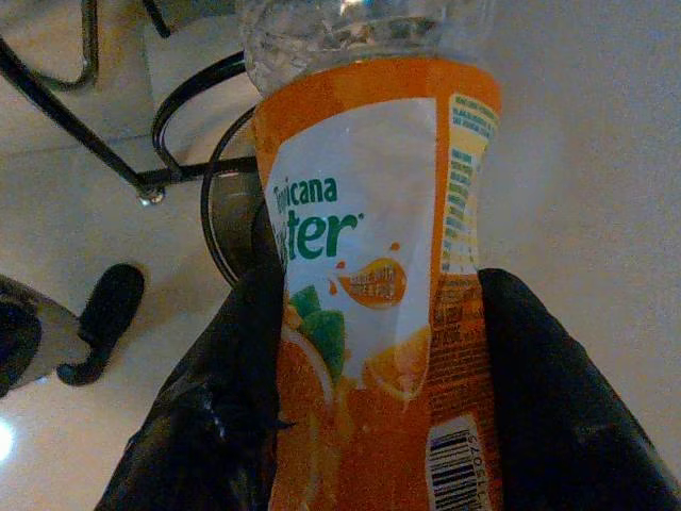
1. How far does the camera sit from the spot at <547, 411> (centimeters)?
approx. 6.5 cm
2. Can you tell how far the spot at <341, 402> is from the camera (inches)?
approx. 2.9 in
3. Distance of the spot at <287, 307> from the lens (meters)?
approx. 0.081 m
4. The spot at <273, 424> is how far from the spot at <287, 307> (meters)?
approx. 0.021 m
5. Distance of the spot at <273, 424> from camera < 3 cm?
no
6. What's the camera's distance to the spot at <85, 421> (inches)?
approx. 23.9 in
